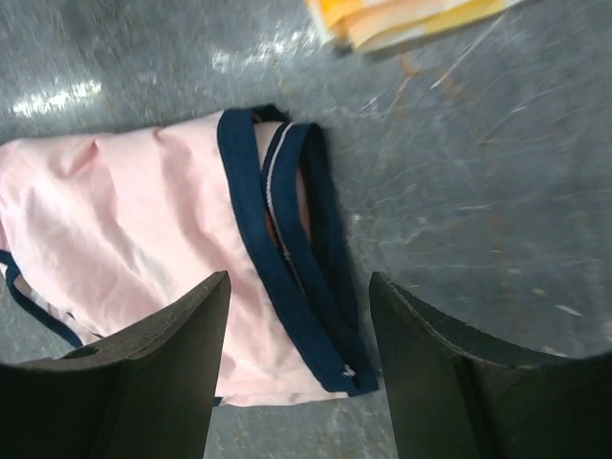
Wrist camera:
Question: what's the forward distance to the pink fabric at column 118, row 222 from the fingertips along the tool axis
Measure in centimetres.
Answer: approx. 4.0 cm

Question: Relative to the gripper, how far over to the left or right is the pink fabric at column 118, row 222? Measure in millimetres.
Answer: left: 88 mm

